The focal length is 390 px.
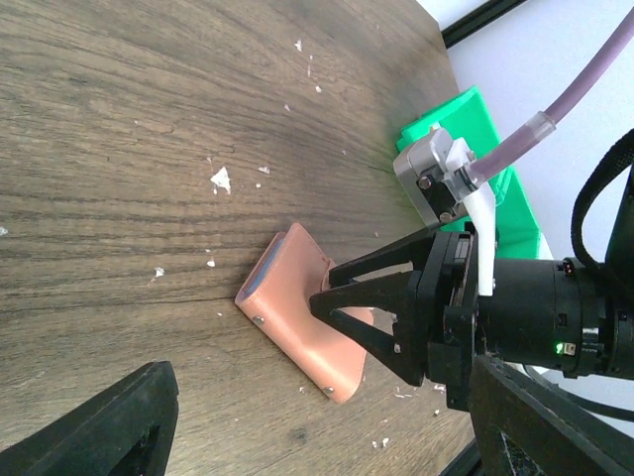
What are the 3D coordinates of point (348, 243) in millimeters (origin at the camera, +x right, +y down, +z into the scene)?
(24, 2, 341)

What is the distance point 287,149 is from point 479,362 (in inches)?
10.07

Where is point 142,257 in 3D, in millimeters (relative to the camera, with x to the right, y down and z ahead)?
(-93, 8, 200)

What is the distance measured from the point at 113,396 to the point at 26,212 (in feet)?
0.45

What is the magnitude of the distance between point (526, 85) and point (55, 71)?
31.30 inches

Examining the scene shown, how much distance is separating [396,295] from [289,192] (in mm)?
137

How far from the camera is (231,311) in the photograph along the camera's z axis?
9.10 inches

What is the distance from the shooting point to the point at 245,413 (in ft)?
0.72

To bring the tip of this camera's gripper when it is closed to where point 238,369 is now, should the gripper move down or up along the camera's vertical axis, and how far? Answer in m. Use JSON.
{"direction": "down", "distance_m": 0.039}

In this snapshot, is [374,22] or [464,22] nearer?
[374,22]

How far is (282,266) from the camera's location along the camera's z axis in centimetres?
24.7

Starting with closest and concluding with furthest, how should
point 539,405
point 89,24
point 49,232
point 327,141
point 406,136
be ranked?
point 539,405, point 49,232, point 89,24, point 327,141, point 406,136

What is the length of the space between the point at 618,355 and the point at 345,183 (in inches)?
9.64

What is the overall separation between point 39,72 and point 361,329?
0.22 metres

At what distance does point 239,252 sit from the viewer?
24.8 centimetres

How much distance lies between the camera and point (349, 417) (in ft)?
0.92

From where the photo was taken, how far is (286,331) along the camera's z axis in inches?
9.29

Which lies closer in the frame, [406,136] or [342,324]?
[342,324]

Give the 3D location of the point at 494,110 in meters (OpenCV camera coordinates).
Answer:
(0.352, -0.265, 0.780)

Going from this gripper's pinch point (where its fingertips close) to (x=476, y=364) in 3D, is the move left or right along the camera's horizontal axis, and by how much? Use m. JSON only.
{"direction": "right", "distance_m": 0.036}

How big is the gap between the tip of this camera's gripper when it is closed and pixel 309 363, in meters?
0.16

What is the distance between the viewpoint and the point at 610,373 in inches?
7.07

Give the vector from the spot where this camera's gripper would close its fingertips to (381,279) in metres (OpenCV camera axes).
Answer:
(0.033, -0.014, 0.118)

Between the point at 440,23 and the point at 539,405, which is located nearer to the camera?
the point at 539,405

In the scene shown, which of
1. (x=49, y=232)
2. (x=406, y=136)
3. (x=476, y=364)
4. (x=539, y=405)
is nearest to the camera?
(x=539, y=405)

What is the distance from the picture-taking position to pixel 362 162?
15.75 inches

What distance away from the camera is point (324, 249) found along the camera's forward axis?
31.3cm
